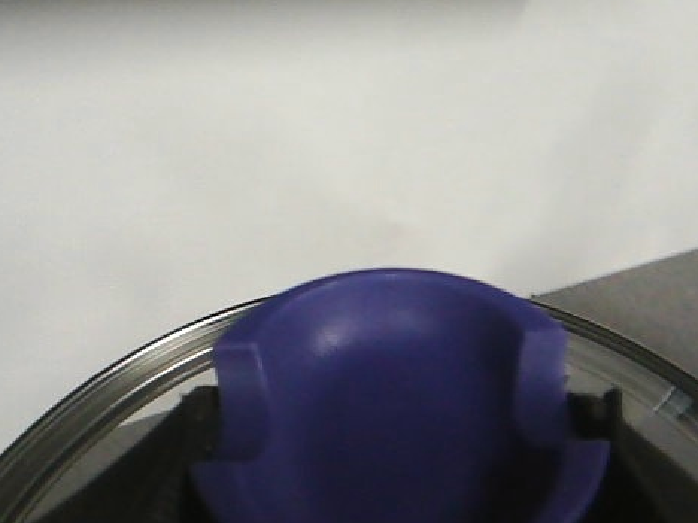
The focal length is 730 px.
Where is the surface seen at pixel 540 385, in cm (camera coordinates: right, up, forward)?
(2.9, -1.9, 11.2)

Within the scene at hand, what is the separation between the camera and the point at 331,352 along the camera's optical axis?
12.3 centimetres

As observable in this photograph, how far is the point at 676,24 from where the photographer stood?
1.707 ft

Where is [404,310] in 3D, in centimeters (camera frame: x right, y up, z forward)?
(1.0, -0.8, 12.7)

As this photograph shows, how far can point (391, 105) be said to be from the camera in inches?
17.71

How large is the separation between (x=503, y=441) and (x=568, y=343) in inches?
3.62

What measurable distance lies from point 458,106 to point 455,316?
1.211 ft

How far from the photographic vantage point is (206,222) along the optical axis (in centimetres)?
43.3

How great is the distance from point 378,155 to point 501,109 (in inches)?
3.74

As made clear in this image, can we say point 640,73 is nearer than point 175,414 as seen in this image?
No

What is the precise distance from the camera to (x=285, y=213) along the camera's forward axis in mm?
453

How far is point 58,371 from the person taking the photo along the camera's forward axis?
1.443ft

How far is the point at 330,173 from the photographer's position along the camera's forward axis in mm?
454

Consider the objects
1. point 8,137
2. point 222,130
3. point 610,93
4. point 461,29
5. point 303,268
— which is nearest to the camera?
point 8,137

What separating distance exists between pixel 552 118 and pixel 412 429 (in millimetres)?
435

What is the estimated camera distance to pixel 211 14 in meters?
0.378

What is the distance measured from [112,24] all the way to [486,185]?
268 millimetres

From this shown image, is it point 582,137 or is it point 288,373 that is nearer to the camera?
point 288,373

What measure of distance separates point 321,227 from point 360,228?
29 millimetres

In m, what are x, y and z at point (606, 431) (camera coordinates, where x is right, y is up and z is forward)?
(0.037, -0.024, 0.105)

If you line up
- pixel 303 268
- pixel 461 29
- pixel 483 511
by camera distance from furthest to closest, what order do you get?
1. pixel 303 268
2. pixel 461 29
3. pixel 483 511

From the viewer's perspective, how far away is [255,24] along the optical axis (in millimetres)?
391
